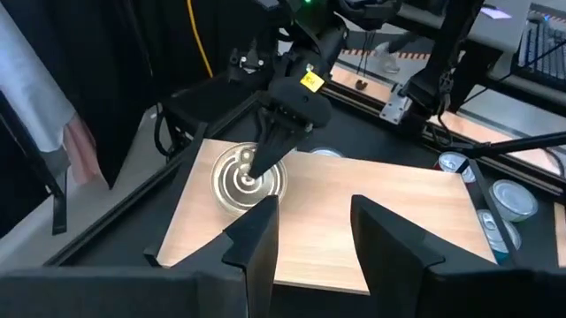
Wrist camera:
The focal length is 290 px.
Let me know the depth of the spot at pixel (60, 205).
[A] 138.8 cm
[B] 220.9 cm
A
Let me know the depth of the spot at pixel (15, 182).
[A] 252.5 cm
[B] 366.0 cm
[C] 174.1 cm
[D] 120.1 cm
D
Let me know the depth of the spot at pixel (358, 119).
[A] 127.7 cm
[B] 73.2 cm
B
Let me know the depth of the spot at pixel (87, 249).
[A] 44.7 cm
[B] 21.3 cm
A
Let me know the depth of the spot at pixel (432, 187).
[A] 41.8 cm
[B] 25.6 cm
A
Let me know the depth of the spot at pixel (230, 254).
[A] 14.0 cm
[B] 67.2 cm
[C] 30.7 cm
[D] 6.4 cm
D
